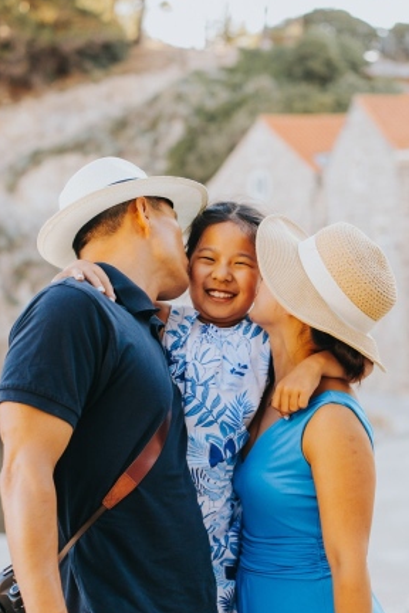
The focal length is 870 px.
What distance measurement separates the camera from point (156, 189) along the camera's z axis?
1982 mm

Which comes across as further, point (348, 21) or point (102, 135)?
point (348, 21)

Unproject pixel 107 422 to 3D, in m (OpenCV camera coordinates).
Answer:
(-0.18, 0.22, 1.62)

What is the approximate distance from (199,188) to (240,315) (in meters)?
0.33

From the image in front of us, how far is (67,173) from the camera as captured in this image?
29.3 metres

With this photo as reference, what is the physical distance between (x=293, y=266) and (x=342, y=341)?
8.1 inches

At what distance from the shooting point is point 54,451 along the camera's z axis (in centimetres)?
148

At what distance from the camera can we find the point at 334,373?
1.92m

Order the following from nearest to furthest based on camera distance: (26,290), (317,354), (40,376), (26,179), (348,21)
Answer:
(40,376) → (317,354) → (26,290) → (26,179) → (348,21)

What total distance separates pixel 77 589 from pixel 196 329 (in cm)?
69

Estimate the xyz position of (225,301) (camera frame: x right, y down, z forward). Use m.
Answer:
(0.05, -0.01, 2.18)

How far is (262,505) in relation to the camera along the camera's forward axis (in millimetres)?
1870

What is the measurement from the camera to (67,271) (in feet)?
5.72

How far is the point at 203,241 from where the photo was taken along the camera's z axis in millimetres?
2236

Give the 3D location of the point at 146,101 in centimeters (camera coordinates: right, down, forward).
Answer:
(-206, -737, 3186)

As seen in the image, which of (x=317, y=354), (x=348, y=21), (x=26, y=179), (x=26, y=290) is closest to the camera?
(x=317, y=354)

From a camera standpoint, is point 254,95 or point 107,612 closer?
point 107,612

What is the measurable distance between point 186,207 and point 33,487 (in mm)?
968

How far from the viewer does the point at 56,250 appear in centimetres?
209

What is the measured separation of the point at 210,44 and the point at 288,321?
3723 cm

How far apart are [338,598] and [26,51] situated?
110 feet

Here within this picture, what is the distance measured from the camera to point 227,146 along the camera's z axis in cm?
2925

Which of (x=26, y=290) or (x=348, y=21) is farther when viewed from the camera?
(x=348, y=21)
